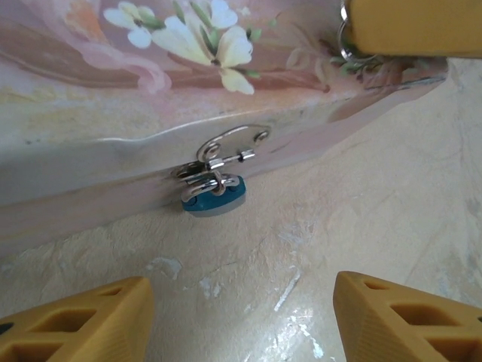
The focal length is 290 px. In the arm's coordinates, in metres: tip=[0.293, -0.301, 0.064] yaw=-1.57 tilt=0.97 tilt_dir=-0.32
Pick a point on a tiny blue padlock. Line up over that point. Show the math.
Tiny blue padlock: at (205, 205)
Going straight down, the gripper lands at: (196, 295)
Error right in the picture ≈ -0.011 m (measured in the arm's xy plane; from this camera angle, the point appears right of the landing spot)
Error up in the picture ≈ 0.029 m
Picture right, in the arm's axes = (cos(yaw), sin(yaw)) = (cos(-1.57), sin(-1.57)) = (0.001, -1.000)
Picture up, in the arm's axes = (-sin(yaw), cos(yaw)) = (1.000, 0.001)
Move = error right × picture right + error up × picture up = -0.011 × (0.001, -1.000) + 0.029 × (1.000, 0.001) = (0.029, 0.011) m
Goal = tip + move = (0.293, -0.301) + (0.029, 0.011) = (0.322, -0.290) m
Length of the move = √(0.029² + 0.011²) = 0.031 m
Already lined up (within 0.02 m)? 0.031 ≥ 0.02, so no
